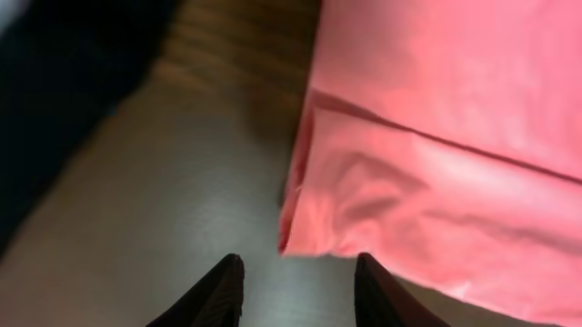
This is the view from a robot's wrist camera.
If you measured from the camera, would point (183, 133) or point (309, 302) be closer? point (183, 133)
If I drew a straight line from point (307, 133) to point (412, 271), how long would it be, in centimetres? 12 centimeters
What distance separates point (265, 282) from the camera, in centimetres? 20 centimeters
